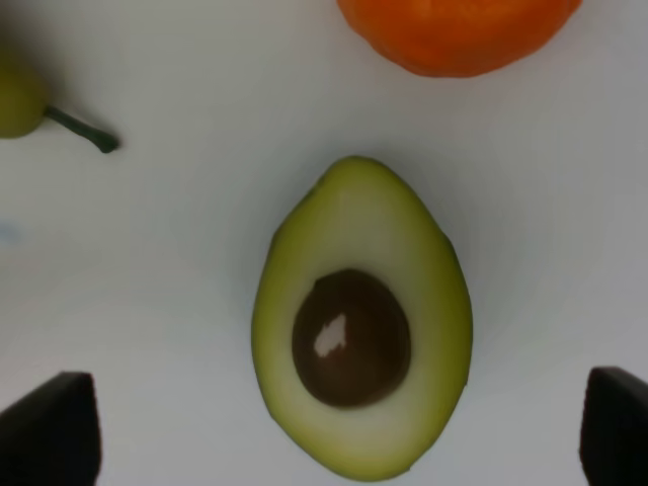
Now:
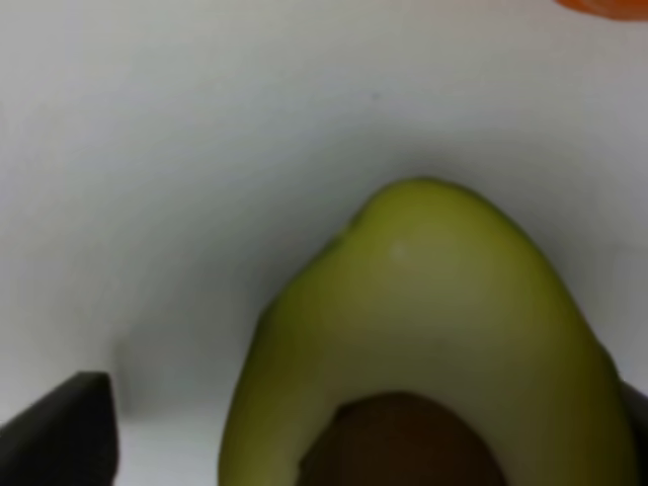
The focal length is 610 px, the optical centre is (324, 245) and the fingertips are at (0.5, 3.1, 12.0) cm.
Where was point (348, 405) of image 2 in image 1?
[321, 279]
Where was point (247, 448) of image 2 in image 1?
[266, 310]
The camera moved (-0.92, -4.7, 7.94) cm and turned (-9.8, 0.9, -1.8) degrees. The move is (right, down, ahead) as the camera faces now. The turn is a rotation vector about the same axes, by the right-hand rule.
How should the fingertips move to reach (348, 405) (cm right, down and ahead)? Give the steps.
In image 1: (321, 279)
Lens distortion: small
Without the rotation = (321, 279) rotated by (9.8, -0.9, 1.8) degrees = (312, 174)
Parallax in y = 174 − 405 = -231 px
Pixels from centre = 174 − 245 = -71 px
Depth = (focal length × move down − pixels from centre × move ahead) ÷ parallax = (610 × (-4.7) − (-71) × 7.94) ÷ (-231) = (-2867 − (-563.74)) ÷ (-231) = -2303.26 ÷ (-231) = 10.0 cm
Right of the camera = (x − centre x) × depth ÷ focal length = (348 − 324) × 10.0 ÷ 610 = 0.4 cm
Down from the camera = (y − centre y) × depth ÷ focal length = (405 − 245) × 10.0 ÷ 610 = 2.6 cm
Offset = (right, down, depth) − fingertips = (0.4, 2.6, 10.0) − (0.5, 3.1, 12.0) = (-0.1, -0.5, -2.0) cm
Would the fingertips close on that exact spot? maybe
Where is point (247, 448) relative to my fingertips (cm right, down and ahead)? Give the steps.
In image 1: (266, 310)
Lens distortion: small
Without the rotation = (266, 310) rotated by (9.8, -0.9, 1.8) degrees = (256, 203)
Parallax in y = 203 − 448 = -245 px
Pixels from centre = 203 − 245 = -42 px
Depth = (focal length × move down − pixels from centre × move ahead) ÷ parallax = (610 × (-4.7) − (-42) × 7.94) ÷ (-245) = (-2867 − (-333.48)) ÷ (-245) = -2533.52 ÷ (-245) = 10.3 cm
Right of the camera = (x − centre x) × depth ÷ focal length = (247 − 324) × 10.3 ÷ 610 = -1.3 cm
Down from the camera = (y − centre y) × depth ÷ focal length = (448 − 245) × 10.3 ÷ 610 = 3.4 cm
Offset = (right, down, depth) − fingertips = (-1.3, 3.4, 10.3) − (0.5, 3.1, 12.0) = (-1.8, 0.3, -1.7) cm
Would the fingertips close on that exact spot? yes
